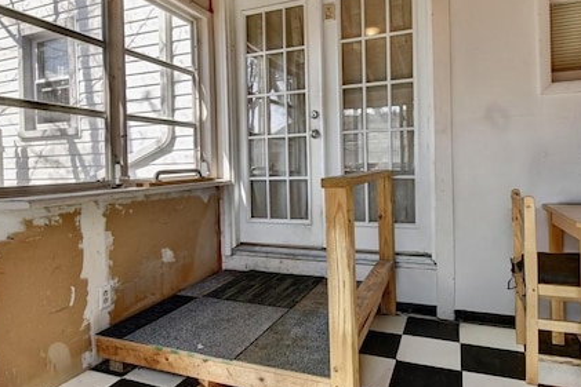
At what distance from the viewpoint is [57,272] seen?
1735 millimetres

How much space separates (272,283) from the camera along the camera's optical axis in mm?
2619

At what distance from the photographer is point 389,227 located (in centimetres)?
234

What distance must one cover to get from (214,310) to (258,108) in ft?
4.85

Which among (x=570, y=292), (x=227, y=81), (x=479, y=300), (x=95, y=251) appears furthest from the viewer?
(x=227, y=81)

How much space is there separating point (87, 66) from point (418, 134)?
1.97m

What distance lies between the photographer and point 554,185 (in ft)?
6.83

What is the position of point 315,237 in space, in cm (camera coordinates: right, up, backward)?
(18, -31, -274)

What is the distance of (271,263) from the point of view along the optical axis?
2.83 metres

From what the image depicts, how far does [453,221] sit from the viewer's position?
89.1 inches

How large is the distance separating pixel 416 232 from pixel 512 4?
1.44 m

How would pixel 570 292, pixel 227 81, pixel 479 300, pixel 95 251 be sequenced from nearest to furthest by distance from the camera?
pixel 570 292, pixel 95 251, pixel 479 300, pixel 227 81

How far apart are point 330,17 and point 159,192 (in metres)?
1.63

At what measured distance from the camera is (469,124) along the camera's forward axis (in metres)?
2.19

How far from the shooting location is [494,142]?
2.15m

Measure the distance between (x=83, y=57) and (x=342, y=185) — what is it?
1.55 m

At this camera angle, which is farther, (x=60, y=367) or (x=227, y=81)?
(x=227, y=81)

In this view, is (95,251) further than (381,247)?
No

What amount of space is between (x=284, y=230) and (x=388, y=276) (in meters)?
0.89

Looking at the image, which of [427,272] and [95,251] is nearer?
[95,251]

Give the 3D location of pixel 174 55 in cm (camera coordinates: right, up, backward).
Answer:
(-81, 97, -258)

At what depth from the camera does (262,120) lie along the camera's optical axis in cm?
283

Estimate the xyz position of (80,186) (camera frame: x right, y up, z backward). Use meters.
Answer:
(-1.06, 0.04, -1.92)
